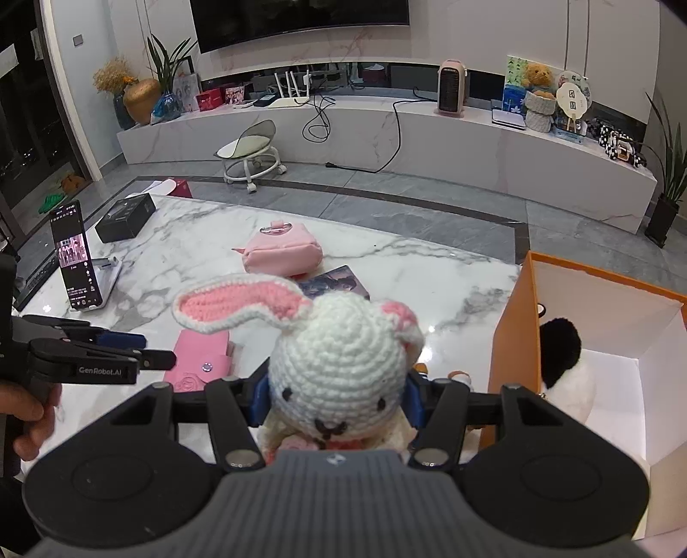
Estimate the distance from the camera to the orange box at <513, 326>. Roughly is fine.
=> 25 cm.
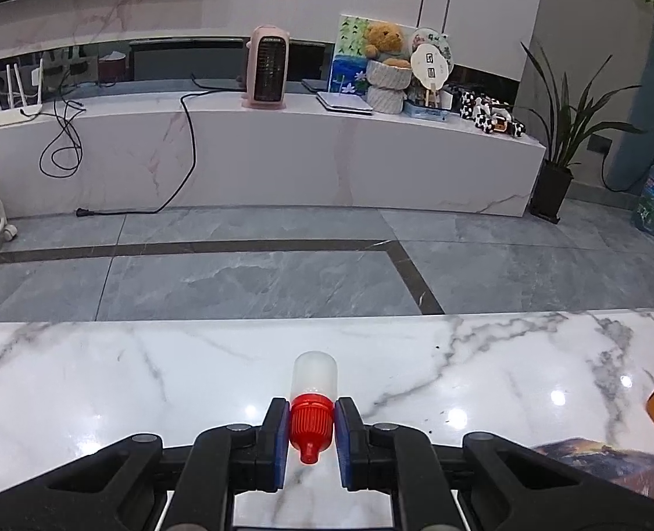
Estimate the distance from the camera to the bottle at <313, 404>. Roughly is fine.
=> 14 cm.
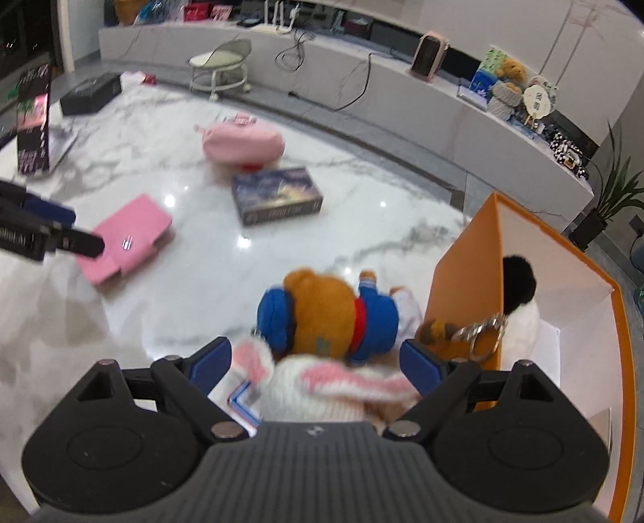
Estimate the distance from the camera to the spot at <107, 143>. Roughly is fine.
=> 35 cm.
